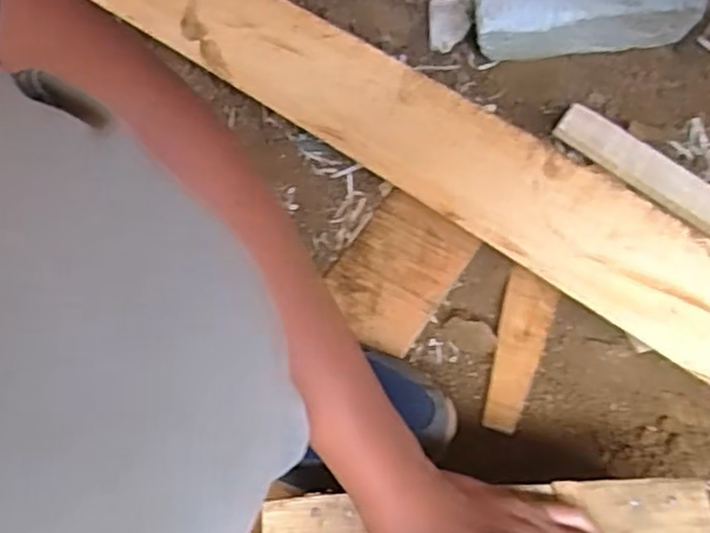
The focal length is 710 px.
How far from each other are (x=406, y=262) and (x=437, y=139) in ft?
0.35

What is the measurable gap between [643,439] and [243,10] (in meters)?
0.50

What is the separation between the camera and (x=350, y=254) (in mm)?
629

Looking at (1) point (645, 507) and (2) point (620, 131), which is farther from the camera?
(2) point (620, 131)

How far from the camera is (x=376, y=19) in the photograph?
0.69 meters

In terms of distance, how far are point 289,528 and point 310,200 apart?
0.30 meters

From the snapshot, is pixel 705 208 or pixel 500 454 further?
pixel 705 208

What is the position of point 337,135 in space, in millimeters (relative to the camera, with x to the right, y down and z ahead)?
(-15, -112, 612)

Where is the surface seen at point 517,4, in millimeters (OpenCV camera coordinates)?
(149, -242, 667)

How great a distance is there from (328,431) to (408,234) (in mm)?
302

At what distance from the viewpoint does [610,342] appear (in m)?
0.58

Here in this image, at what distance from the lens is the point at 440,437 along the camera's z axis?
507mm

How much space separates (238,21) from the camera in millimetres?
653

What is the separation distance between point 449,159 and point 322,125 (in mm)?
113

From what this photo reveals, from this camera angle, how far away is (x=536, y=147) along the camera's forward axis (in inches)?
22.96

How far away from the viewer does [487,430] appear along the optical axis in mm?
551

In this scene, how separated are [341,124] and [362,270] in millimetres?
127

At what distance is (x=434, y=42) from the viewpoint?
28.47 inches

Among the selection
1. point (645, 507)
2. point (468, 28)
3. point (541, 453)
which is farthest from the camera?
point (468, 28)

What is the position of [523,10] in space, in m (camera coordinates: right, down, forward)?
(0.154, -0.235, 0.664)

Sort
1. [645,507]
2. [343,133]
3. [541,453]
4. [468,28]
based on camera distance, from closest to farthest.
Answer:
1. [645,507]
2. [541,453]
3. [343,133]
4. [468,28]

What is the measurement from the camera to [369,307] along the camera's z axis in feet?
1.98

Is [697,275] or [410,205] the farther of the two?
[410,205]
